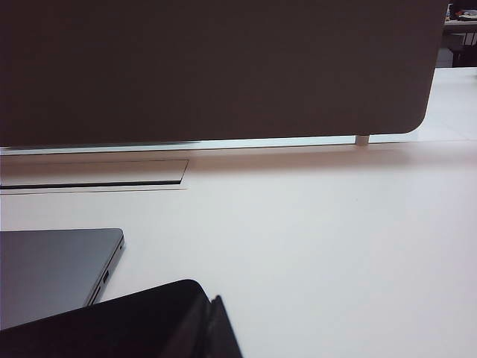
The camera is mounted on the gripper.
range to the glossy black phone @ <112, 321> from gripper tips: 22.4 centimetres
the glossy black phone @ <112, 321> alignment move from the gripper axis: left 10.0 centimetres, down 16.6 centimetres
